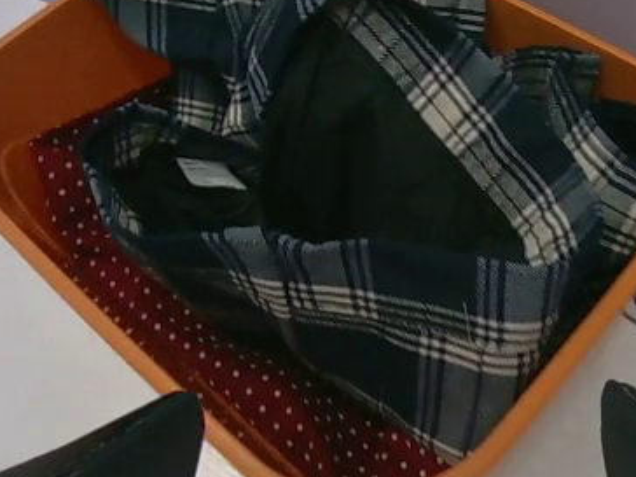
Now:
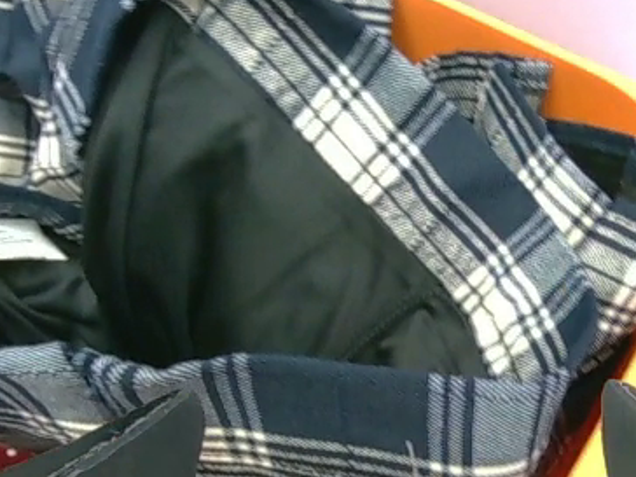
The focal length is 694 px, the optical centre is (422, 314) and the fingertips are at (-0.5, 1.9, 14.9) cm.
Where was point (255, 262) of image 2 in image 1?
[377, 193]
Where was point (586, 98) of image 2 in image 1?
[625, 82]
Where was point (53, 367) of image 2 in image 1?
[255, 239]
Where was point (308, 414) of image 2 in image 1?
[402, 281]
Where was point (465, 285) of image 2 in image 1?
[520, 216]
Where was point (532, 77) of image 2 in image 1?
[586, 66]
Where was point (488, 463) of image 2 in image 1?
[514, 321]
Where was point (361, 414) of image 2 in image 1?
[435, 282]
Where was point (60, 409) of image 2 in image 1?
[254, 270]
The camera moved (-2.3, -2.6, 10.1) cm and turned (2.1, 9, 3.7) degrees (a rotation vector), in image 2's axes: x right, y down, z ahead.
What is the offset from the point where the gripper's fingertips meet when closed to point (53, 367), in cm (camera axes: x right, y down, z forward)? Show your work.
Same point in image 1: (255, 239)
Lens distortion: small
With the camera's turn undone = (255, 239) rotated by (-2.1, -9, -3.7) degrees = (131, 276)
Shift in y = 276 − 367 = -91 px
Pixels from centre = 276 − 314 = -38 px
Depth = (focal length × move down − pixels from centre × move ahead) / shift = (694 × (-2.6) − (-38) × 10.1) / (-91) = (-1804.4 − (-383.8)) / (-91) = -1420.6 / (-91) = 15.6 cm
Right of the camera = (x − centre x) × depth / focal length = (53 − 422) × 15.6 / 694 = -8.3 cm
Down from the camera = (y − centre y) × depth / focal length = (367 − 314) × 15.6 / 694 = 1.2 cm
Offset = (right, down, depth) − fingertips = (-8.3, 1.2, 15.6) − (-0.5, 1.9, 14.9) = (-7.8, -0.7, 0.7) cm
Between the fingers? no
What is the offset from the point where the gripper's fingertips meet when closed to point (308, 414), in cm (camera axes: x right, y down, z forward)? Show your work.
Same point in image 1: (402, 281)
Lens distortion: small
With the camera's turn undone = (402, 281) rotated by (-2.1, -9, -3.7) degrees = (290, 311)
Shift in y = 311 − 414 = -103 px
Pixels from centre = 311 − 314 = -3 px
Depth = (focal length × move down − pixels from centre × move ahead) / shift = (694 × (-2.6) − (-3) × 10.1) / (-103) = (-1804.4 − (-30.3)) / (-103) = -1774.1 / (-103) = 17.2 cm
Right of the camera = (x − centre x) × depth / focal length = (308 − 422) × 17.2 / 694 = -2.8 cm
Down from the camera = (y − centre y) × depth / focal length = (414 − 314) × 17.2 / 694 = 2.5 cm
Offset = (right, down, depth) − fingertips = (-2.8, 2.5, 17.2) − (-0.5, 1.9, 14.9) = (-2.3, 0.6, 2.3) cm
Between the fingers? no
